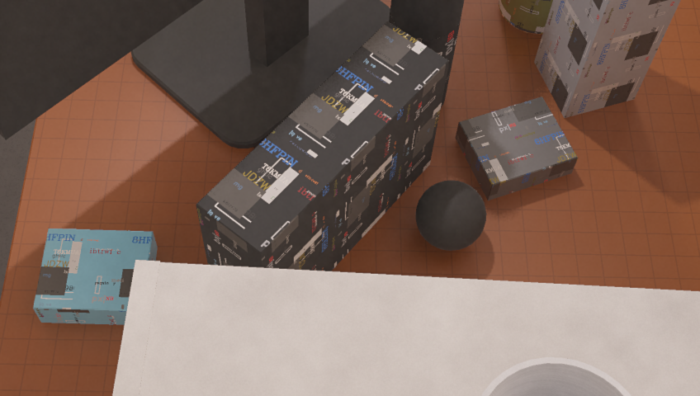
Q1. how far away is the ball near (451, 215) from the camera in this shot
a. 58.1 inches
b. 32.1 inches
A1. b.

Q2. Depth check: is point (426, 150) in front of the box near (331, 162) from the camera's point of view?
a. No
b. Yes
A2. a.

Q3. Please give distance of the box near (331, 162) from the ball near (451, 215).
a. 20.5 inches
b. 5.4 inches
c. 39.7 inches
d. 10.5 inches
A3. b.

Q4. What's the z-distance of point (38, 280) from the camera?
a. 31.6 inches
b. 6.7 inches
c. 14.5 inches
A4. a.

Q5. Point (683, 83) is how far from the camera?
a. 74.2 inches
b. 19.2 inches
c. 9.8 inches
d. 37.8 inches
A5. d.

Q6. From where this photo was taken, how far away is point (215, 90)?
a. 36.4 inches
b. 70.7 inches
A6. a.

Q7. Find the distance between point (182, 352) and the camera.
a. 10.6 inches
b. 22.9 inches
A7. b.

Q8. Is point (268, 157) less than 60 inches out from the lens?
a. Yes
b. No
A8. a.

